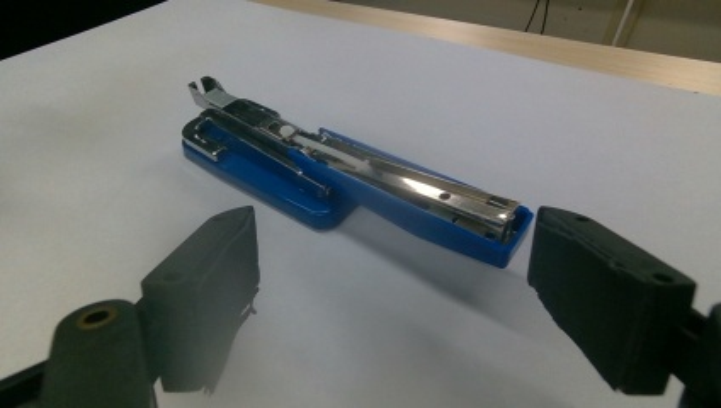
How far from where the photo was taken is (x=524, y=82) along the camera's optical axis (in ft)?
0.882

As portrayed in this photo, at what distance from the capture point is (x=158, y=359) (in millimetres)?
64

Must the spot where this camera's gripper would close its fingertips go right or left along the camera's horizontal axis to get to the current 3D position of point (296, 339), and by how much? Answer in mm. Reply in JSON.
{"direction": "left", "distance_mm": 34}

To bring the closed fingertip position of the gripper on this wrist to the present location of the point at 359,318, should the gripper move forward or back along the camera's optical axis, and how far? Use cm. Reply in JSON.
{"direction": "forward", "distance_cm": 3.9}

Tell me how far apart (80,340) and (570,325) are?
94mm

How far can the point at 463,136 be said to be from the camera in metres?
0.231

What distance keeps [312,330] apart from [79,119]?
0.909 ft

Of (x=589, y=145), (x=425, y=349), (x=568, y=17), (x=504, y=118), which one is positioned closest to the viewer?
(x=425, y=349)

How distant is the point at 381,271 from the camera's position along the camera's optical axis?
0.167 metres

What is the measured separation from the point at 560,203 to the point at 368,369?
12.6 cm

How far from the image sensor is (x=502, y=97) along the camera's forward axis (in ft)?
0.844

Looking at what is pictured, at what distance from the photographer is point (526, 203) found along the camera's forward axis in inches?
7.40

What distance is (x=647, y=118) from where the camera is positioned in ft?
0.745

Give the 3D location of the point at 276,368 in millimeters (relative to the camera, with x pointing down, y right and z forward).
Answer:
(63, -32, 141)

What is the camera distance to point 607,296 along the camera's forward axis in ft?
0.232

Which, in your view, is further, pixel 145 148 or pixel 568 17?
pixel 568 17

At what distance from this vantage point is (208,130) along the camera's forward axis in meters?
0.233

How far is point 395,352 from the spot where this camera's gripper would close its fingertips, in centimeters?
5.8

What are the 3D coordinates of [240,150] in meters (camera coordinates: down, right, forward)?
(-0.031, -0.070, 0.217)

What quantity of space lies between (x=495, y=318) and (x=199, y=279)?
0.119m

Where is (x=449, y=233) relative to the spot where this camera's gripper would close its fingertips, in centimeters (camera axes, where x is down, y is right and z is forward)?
(0.5, 2.6, 2.9)

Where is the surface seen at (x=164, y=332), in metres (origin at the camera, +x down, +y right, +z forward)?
(0.022, -0.034, 0.064)

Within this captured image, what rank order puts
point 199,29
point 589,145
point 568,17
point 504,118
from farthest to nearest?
point 568,17 > point 199,29 > point 504,118 > point 589,145

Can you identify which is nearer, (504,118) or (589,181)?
(589,181)

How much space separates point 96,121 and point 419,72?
0.845ft

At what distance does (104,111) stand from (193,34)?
155 millimetres

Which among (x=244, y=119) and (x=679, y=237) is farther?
(x=244, y=119)
